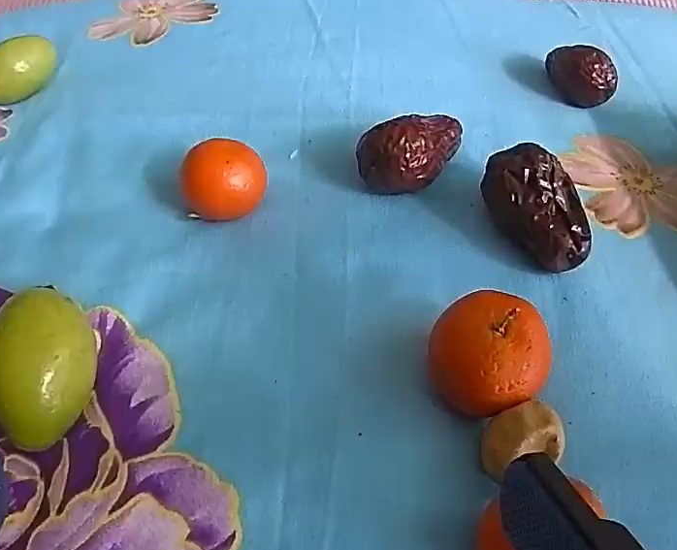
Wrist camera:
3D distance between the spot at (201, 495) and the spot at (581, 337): 13.8 cm
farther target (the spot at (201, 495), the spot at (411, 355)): the spot at (411, 355)
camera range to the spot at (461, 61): 31.8 cm
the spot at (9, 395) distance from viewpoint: 15.6 cm
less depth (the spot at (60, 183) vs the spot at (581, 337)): the spot at (581, 337)
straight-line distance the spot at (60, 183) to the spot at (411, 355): 17.8 cm
